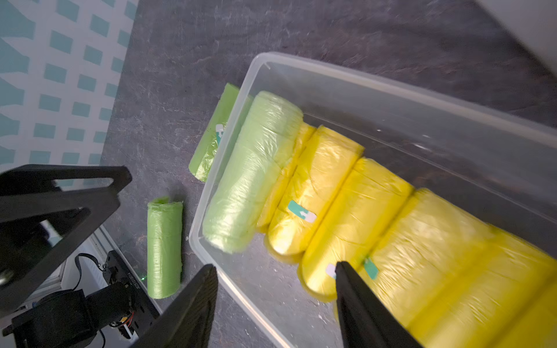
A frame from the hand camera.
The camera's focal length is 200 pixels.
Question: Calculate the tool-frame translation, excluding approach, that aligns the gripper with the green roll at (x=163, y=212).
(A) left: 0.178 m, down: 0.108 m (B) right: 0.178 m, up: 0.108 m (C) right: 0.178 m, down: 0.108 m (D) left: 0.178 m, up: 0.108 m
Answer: A

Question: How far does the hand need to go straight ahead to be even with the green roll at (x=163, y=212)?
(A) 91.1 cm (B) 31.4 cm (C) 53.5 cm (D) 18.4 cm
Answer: D

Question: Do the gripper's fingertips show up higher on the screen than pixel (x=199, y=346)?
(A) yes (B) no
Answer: A

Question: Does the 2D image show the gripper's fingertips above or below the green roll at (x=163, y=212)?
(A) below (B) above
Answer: A

